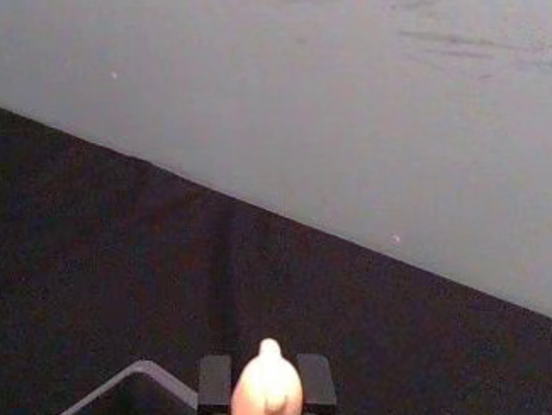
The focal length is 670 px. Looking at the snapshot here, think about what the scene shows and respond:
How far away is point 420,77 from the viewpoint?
41.6 cm

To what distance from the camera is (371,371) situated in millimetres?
384

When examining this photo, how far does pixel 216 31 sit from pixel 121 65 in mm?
125

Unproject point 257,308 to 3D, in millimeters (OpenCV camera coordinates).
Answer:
(-12, 63, 429)

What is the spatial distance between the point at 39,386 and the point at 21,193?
23.8cm

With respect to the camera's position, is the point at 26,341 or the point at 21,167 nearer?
the point at 26,341

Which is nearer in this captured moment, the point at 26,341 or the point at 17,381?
the point at 17,381

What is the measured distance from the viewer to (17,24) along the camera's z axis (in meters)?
0.653

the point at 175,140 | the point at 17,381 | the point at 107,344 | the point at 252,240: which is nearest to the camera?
the point at 17,381

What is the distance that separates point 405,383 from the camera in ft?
1.237

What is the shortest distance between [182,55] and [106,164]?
0.436 ft

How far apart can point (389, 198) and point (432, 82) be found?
9.2 centimetres

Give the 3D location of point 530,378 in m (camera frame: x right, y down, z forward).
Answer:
(0.138, 0.093, 0.380)

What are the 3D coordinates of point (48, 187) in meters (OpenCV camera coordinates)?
(-0.196, -0.017, 0.564)

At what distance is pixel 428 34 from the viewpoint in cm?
40.0

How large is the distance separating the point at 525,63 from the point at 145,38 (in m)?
0.310

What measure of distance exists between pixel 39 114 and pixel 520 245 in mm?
498

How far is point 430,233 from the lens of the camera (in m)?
0.461

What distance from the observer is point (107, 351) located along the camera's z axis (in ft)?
1.289

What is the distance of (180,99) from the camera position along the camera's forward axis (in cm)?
55.5

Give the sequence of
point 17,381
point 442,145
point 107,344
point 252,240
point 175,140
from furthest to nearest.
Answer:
point 175,140 > point 252,240 > point 442,145 > point 107,344 > point 17,381

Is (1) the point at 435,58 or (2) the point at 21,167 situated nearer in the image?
(1) the point at 435,58

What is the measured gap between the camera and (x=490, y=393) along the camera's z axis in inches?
14.60
